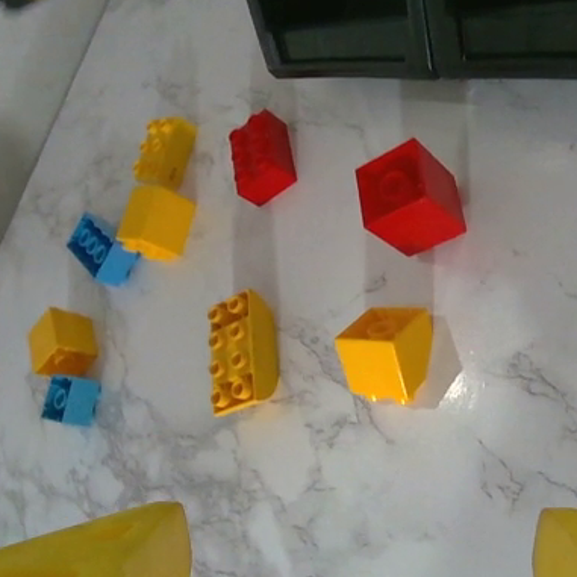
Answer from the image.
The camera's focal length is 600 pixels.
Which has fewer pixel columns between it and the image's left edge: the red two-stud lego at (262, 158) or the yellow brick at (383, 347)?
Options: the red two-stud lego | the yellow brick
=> the red two-stud lego
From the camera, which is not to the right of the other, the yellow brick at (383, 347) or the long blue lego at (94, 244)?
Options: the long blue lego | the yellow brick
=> the long blue lego
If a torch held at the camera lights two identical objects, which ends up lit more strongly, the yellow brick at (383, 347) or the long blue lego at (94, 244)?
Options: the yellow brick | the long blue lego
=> the yellow brick
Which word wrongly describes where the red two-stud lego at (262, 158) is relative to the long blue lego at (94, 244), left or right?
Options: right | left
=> left
